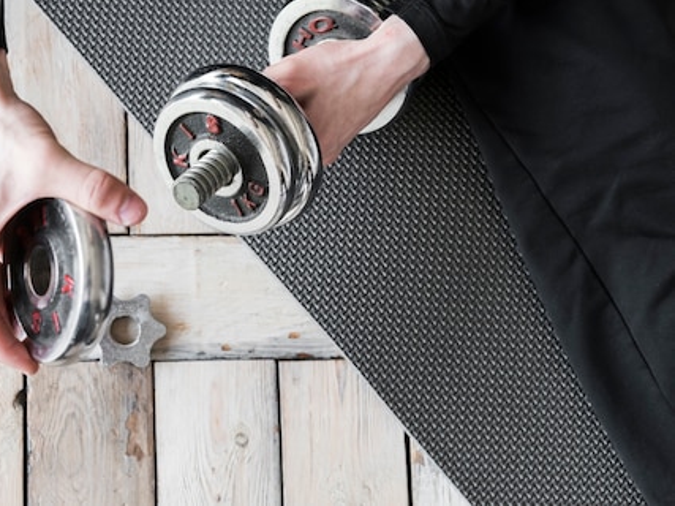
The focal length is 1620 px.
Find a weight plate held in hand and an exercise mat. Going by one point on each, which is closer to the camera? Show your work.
Weight plate held in hand: at (59, 279), depth ≈ 107.0 cm
Exercise mat: at (375, 233), depth ≈ 140.6 cm
Depths: 107.0 < 140.6
Closer to the camera: weight plate held in hand
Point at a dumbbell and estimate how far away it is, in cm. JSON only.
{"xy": [261, 120], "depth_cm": 111.4}
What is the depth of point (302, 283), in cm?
140.1
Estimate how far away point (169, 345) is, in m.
1.581
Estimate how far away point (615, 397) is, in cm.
132.3
